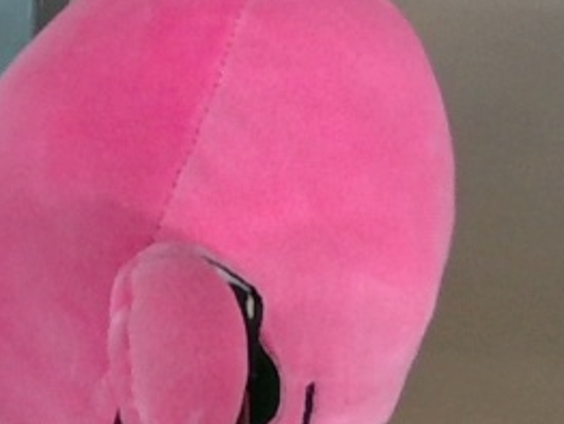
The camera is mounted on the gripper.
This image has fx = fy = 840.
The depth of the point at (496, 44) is 462 mm.
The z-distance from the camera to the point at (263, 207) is 174 mm.
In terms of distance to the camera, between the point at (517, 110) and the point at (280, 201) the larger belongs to the point at (517, 110).
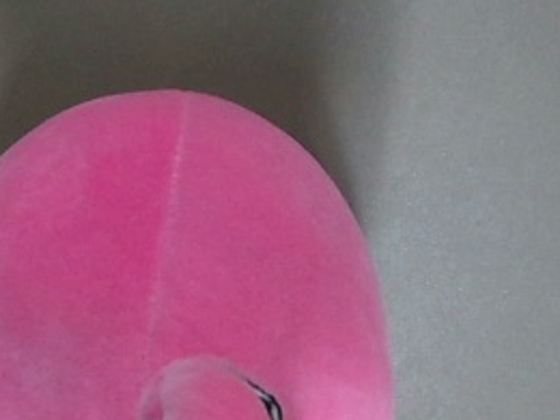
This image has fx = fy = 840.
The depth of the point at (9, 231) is 194 mm.
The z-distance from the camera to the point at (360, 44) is 296 mm.
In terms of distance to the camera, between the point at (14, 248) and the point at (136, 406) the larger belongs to the point at (14, 248).
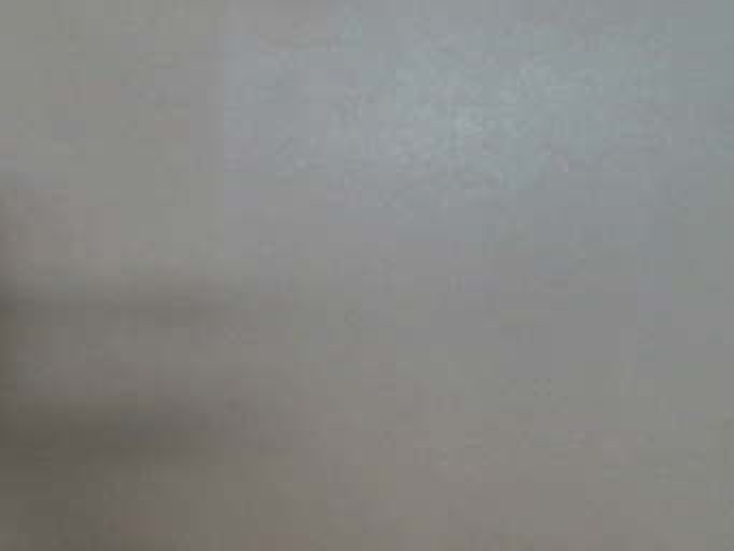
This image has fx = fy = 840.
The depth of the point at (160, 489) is 613 mm.
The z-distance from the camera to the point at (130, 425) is 606 mm.
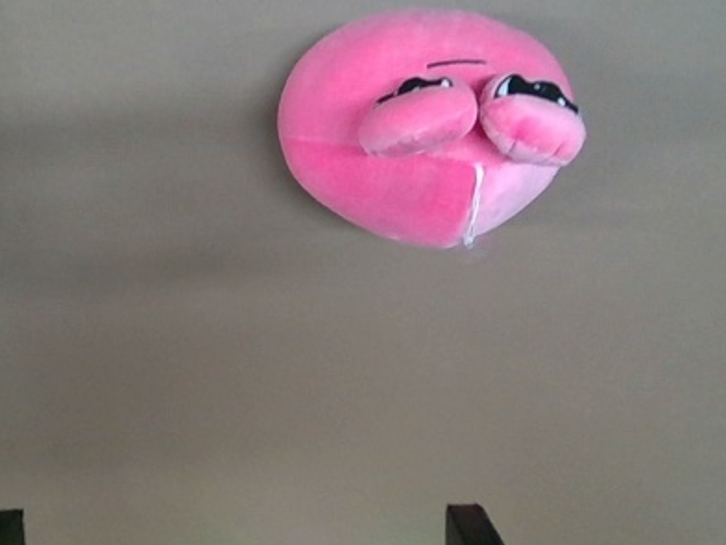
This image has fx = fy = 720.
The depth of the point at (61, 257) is 565 mm.
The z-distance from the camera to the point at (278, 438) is 635 mm.
